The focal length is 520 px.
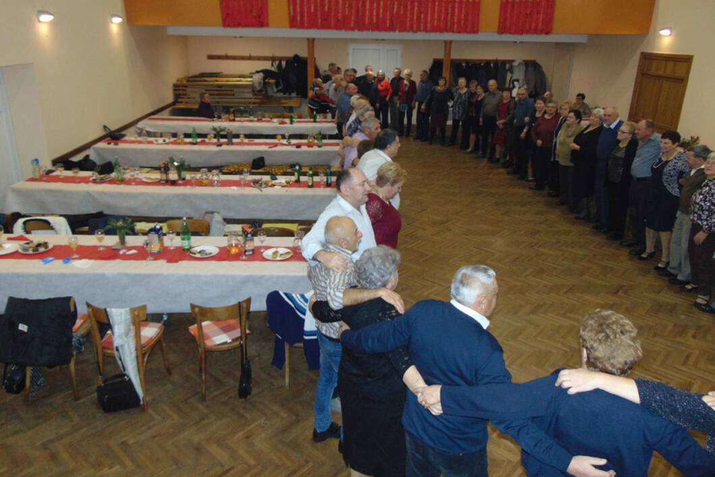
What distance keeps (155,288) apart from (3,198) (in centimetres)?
378

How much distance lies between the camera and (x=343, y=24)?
447 inches

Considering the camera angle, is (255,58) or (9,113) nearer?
(9,113)

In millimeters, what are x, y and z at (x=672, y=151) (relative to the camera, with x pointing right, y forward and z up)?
(3520, 5812, 978)

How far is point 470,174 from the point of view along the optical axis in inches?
400

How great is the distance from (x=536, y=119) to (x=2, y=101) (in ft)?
27.5

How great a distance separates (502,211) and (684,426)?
6470mm

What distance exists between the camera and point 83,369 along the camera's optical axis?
4227 millimetres

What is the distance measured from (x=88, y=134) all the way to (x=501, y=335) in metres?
7.77

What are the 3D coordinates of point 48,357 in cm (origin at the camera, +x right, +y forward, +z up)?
(-213, 358, -82)

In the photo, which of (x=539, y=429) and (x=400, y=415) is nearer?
(x=539, y=429)

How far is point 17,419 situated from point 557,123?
26.6 ft

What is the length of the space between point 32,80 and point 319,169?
427cm

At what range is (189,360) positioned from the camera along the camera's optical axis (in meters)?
4.41

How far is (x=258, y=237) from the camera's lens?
4840 millimetres

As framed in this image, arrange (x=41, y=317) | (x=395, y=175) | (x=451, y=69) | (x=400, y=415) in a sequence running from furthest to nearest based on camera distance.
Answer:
(x=451, y=69)
(x=395, y=175)
(x=41, y=317)
(x=400, y=415)

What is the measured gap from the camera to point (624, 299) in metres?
5.46

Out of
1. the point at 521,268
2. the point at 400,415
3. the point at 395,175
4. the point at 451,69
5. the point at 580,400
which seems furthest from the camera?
the point at 451,69

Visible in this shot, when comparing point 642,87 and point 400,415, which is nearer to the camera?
point 400,415

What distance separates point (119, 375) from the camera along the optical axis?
376cm

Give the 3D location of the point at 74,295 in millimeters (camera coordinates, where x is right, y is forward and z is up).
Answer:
(-2297, 4219, -463)

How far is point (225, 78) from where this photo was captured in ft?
45.6

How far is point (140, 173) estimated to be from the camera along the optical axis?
711 centimetres
